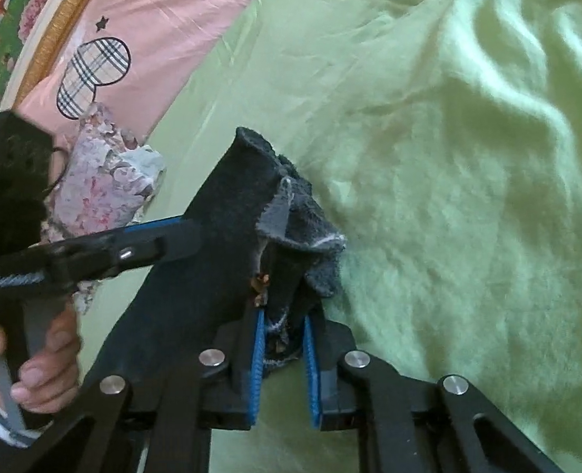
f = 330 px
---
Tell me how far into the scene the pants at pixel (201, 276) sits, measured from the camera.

Its depth is about 14.4 cm.

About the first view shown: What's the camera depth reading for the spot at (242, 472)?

It's about 10.8 cm away.

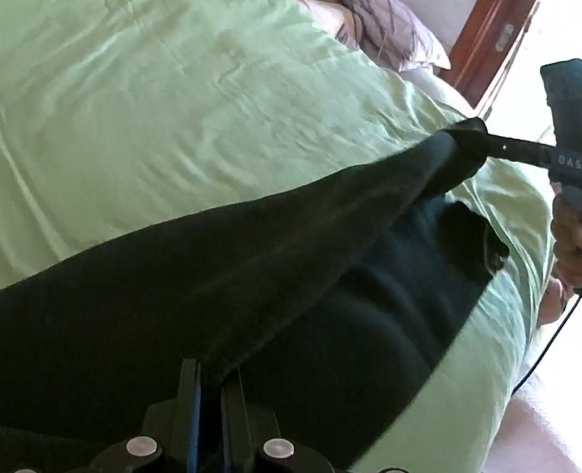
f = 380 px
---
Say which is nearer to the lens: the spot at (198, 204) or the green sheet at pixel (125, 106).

The closer one is the spot at (198, 204).

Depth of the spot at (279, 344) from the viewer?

It's 18.9 cm away.

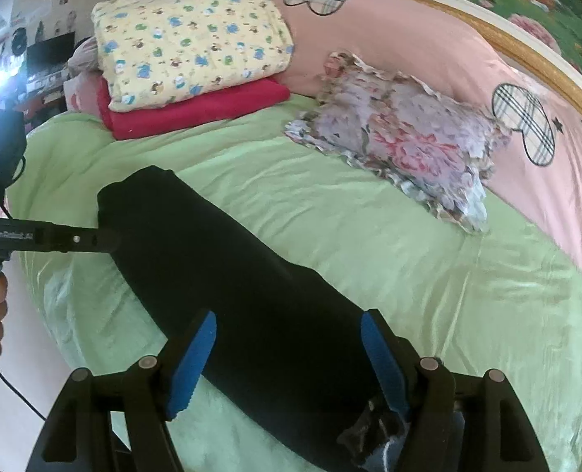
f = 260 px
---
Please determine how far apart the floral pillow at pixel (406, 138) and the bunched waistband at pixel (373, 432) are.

Somewhere around 46.9 cm.

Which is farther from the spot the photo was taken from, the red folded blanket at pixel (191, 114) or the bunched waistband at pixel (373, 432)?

My answer is the red folded blanket.

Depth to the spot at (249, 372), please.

I'd estimate 17.8 cm.

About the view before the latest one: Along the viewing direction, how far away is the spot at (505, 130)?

Close to 180.4 cm.

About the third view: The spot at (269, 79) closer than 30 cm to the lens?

No

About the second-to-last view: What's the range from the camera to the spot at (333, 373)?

Looks like 19.1 cm.

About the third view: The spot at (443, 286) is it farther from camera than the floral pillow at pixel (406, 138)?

No

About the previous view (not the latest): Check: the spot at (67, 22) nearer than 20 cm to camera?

No

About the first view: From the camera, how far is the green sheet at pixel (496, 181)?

Somewhere near 8.2 cm.

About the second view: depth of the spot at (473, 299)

Its depth is about 28.0 cm.

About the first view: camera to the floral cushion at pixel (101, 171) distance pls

Its depth is about 56.3 cm.

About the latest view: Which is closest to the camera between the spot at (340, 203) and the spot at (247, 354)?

The spot at (247, 354) is the nearer one.

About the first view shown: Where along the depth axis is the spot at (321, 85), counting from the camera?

The depth is 21.9 cm.

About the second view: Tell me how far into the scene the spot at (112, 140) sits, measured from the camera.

It's 25.8 cm away.

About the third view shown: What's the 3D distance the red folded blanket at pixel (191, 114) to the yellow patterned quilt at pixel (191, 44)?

Just about 17.7 cm.

